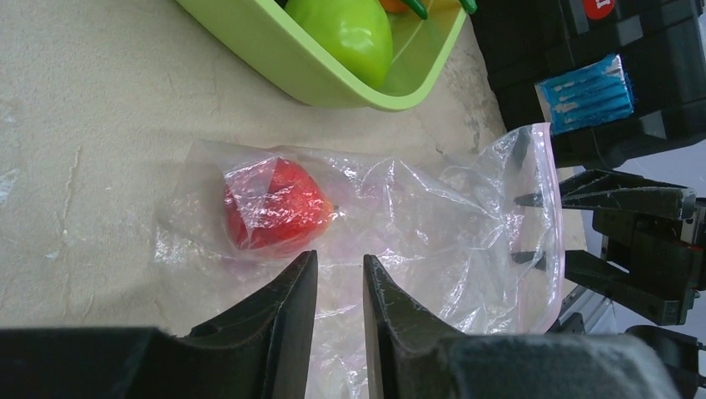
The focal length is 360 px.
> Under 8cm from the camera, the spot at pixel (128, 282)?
No.
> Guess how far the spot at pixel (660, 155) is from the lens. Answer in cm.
Roughly 62.8cm.
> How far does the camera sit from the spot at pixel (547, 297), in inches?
Roughly 11.8in.
